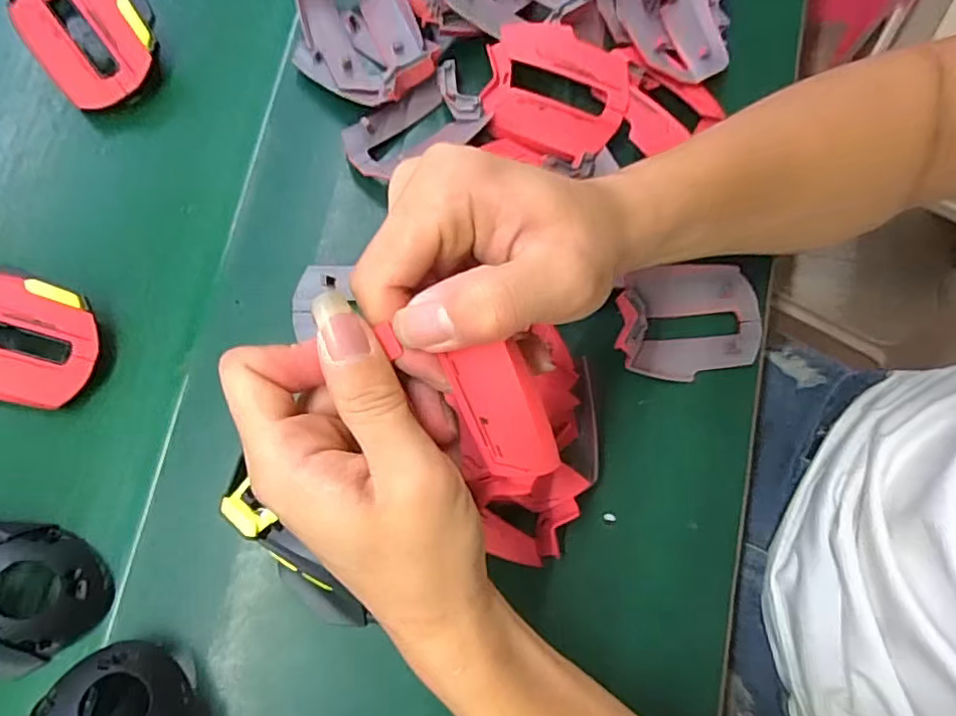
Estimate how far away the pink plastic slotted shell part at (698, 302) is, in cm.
32.7
